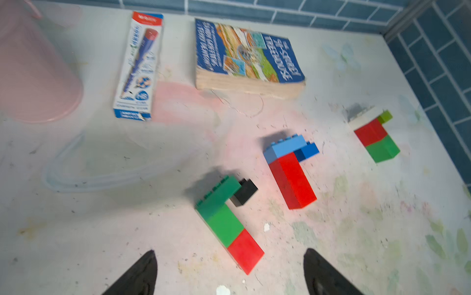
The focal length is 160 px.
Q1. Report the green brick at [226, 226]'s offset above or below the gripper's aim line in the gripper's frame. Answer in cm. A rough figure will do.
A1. It's 8 centimetres down in the gripper's frame.

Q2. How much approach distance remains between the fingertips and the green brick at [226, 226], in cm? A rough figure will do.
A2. Around 9 centimetres forward.

